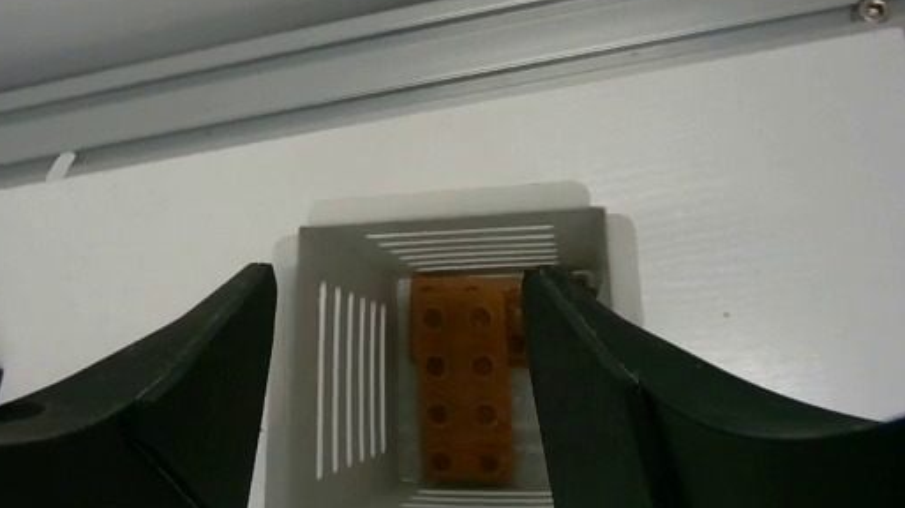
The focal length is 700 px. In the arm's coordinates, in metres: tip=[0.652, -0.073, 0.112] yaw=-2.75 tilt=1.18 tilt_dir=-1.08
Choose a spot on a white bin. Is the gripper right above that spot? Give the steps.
White bin: pixel (350, 498)
Where the gripper would land: (468, 329)
Gap right in the image ≈ -0.027 m
Gap up in the image ≈ -0.049 m
Image right, in the arm's axes = (cos(yaw), sin(yaw)) = (cos(-2.75), sin(-2.75)) = (-0.924, -0.382)
Image up, in the arm's axes = (-sin(yaw), cos(yaw)) = (0.382, -0.924)
Move = gap right × image right + gap up × image up = -0.027 × (-0.924, -0.382) + (-0.049) × (0.382, -0.924) = (0.006, 0.056) m
Target = tip + move = (0.652, -0.073) + (0.006, 0.056) = (0.658, -0.017) m
Length of the move = √(0.006² + 0.056²) = 0.056 m
Lined up (within 0.02 m)? 0.056 ≥ 0.02, so no
